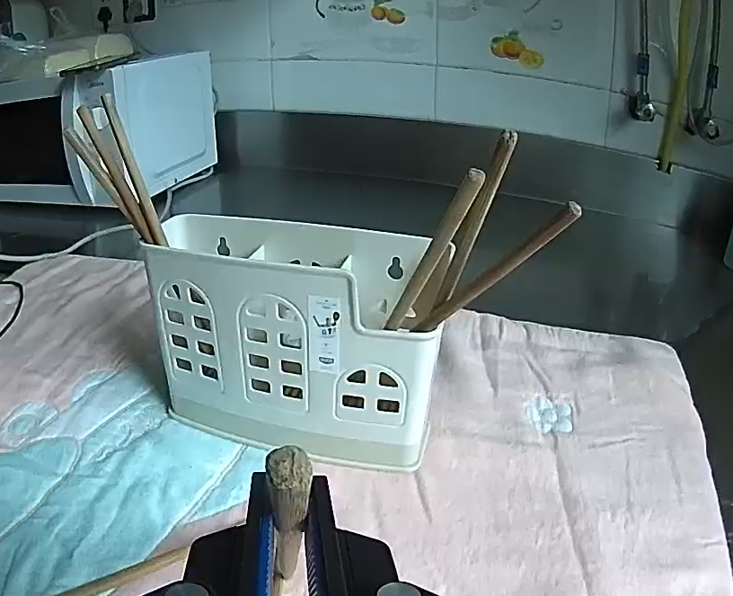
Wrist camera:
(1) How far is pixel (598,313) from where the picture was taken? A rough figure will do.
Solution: Estimated at 24 in.
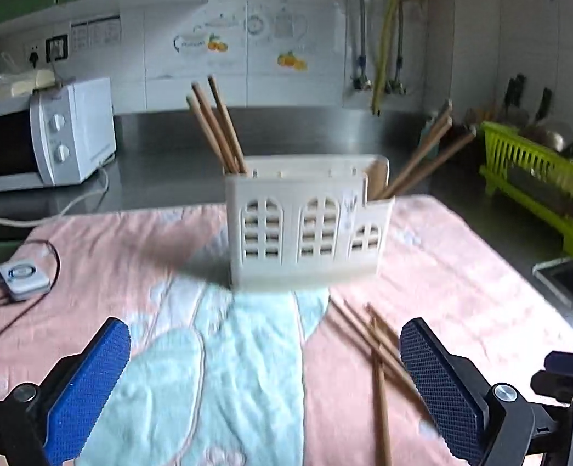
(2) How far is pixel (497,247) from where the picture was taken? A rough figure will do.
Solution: Estimated at 21 in.
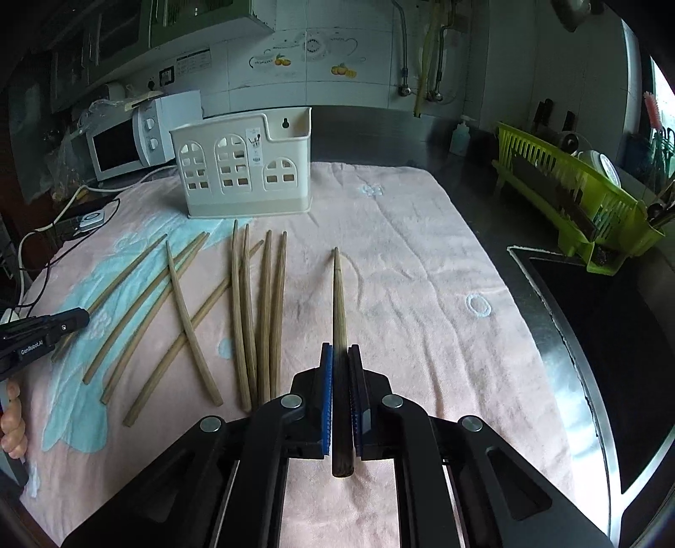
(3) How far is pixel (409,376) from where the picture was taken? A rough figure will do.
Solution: Estimated at 7 in.
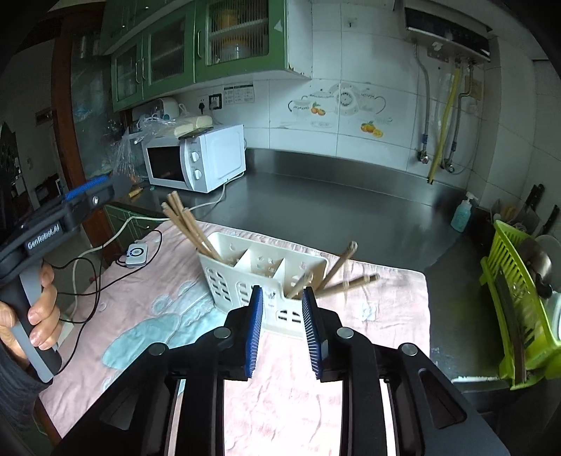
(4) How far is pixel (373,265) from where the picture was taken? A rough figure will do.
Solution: Estimated at 19 in.
